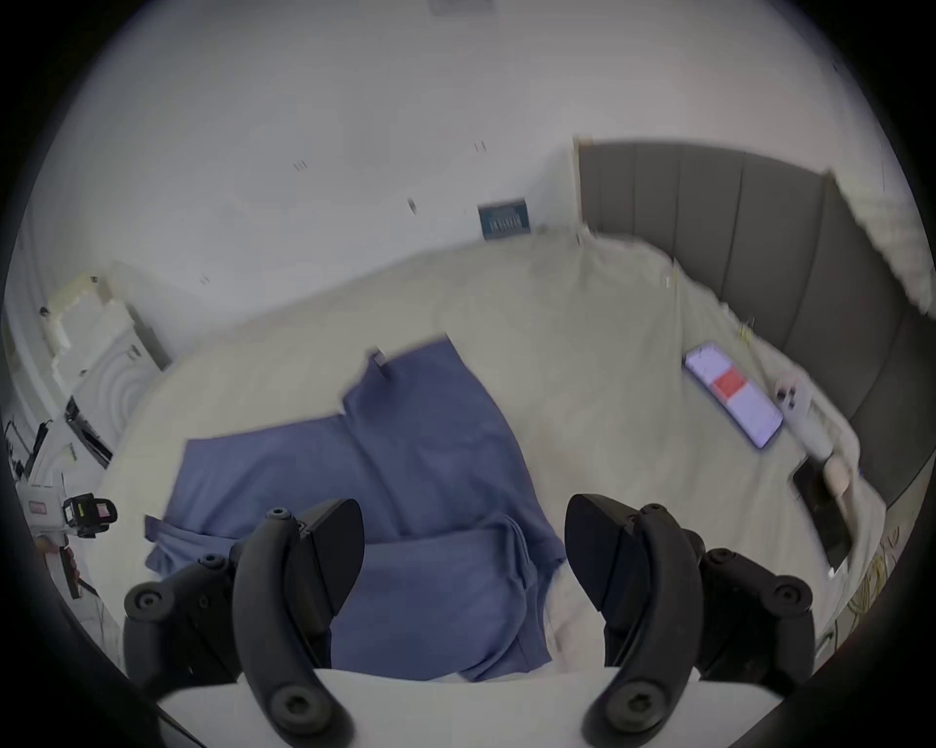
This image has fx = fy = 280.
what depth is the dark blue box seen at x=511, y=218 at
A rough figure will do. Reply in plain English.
That's 896 mm.
